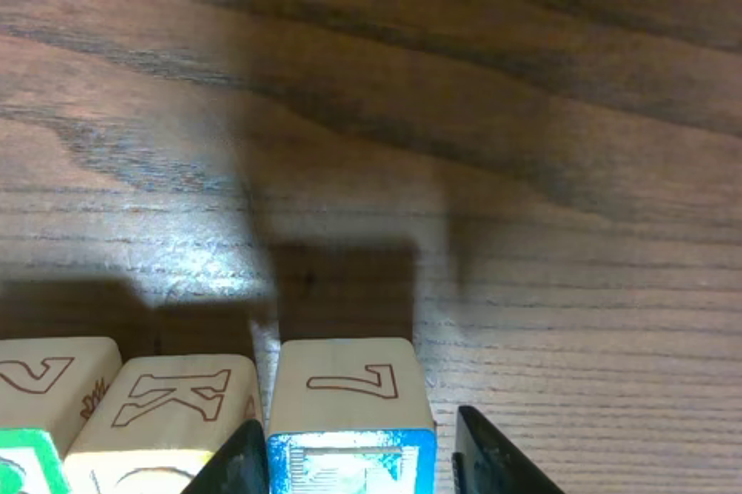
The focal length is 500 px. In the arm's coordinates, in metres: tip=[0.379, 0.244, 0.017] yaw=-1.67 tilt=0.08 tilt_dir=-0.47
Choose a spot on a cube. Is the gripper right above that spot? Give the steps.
Cube: at (353, 433)
Going straight down, the gripper lands at: (344, 457)
Offset right in the image ≈ 0.001 m
Offset up in the image ≈ 0.010 m
Image right, in the arm's axes = (cos(yaw), sin(yaw)) = (cos(-1.67), sin(-1.67)) = (-0.099, -0.995)
Image up, in the arm's axes = (-sin(yaw), cos(yaw)) = (0.995, -0.099)
Move = offset right · image right + offset up · image up = 0.001 · (-0.099, -0.995) + 0.010 · (0.995, -0.099) = (0.010, -0.002) m
Goal = tip + move = (0.379, 0.244) + (0.010, -0.002) = (0.389, 0.242) m
Distance to move = √(0.010² + (-0.002)²) = 0.010 m
Lined up (within 0.02 m)? 0.010 < 0.02, so yes
